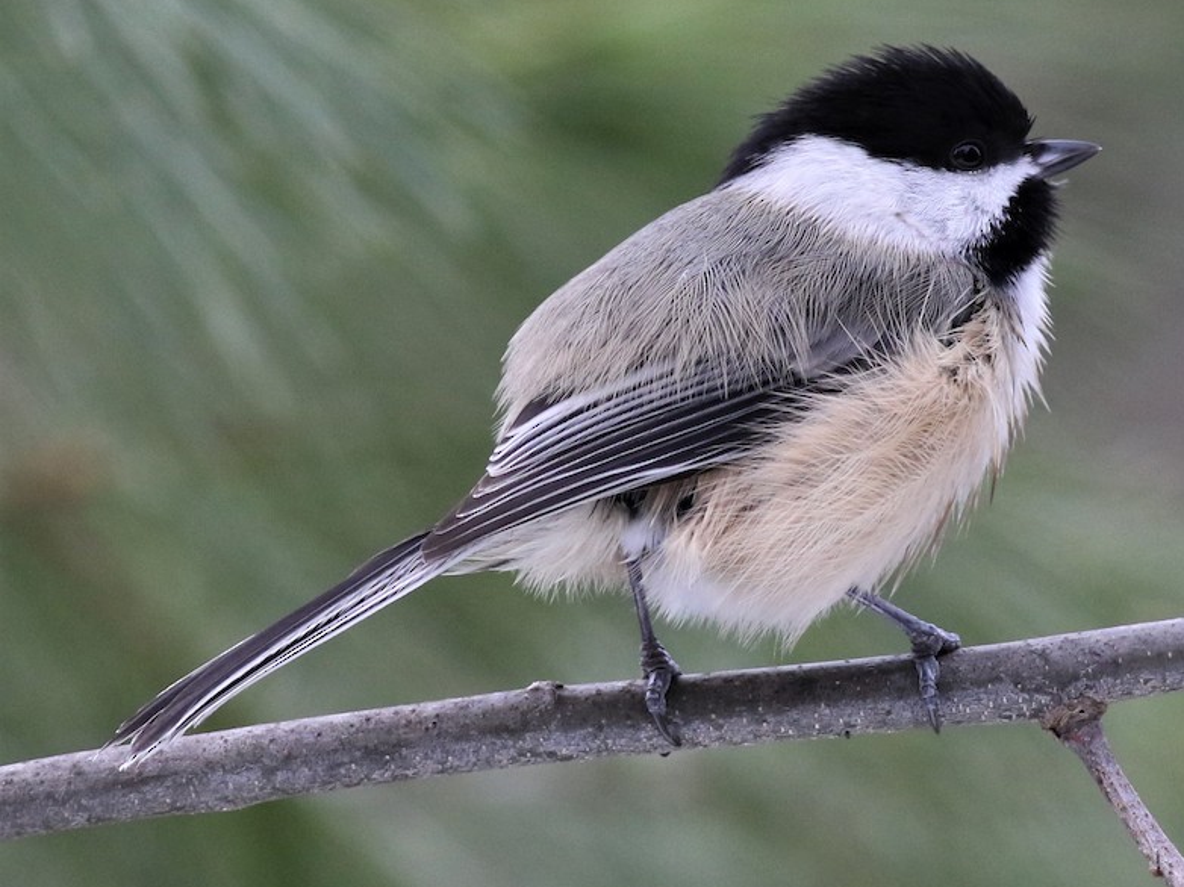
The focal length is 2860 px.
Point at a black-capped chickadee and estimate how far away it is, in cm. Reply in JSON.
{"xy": [753, 382], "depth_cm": 29.1}
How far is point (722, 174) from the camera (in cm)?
31.8
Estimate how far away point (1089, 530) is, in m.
0.328
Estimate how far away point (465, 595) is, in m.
0.310
